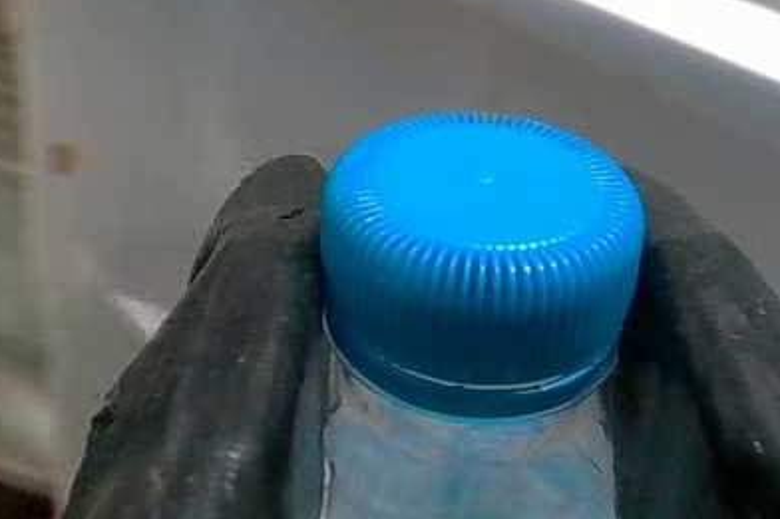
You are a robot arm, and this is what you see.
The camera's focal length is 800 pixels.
**Question:** Would the blue cap go between two walls 1.6 cm apart? (yes/no)
**Answer:** No

**Question:** What's the depth to the blue cap (cm)? Digits only.
**Answer:** 6.7

